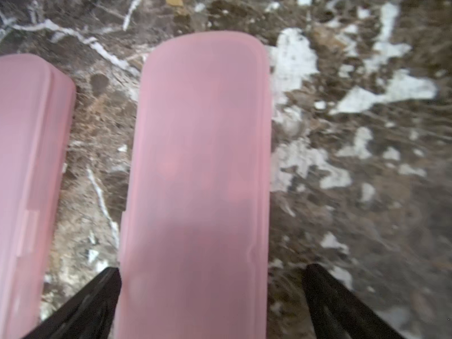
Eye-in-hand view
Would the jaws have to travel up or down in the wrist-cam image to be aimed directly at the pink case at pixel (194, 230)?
up
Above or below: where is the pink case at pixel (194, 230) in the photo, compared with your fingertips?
above
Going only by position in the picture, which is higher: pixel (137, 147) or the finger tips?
pixel (137, 147)
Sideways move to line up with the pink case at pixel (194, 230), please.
left by 0.8 cm
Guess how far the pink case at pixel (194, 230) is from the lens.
9.9 cm
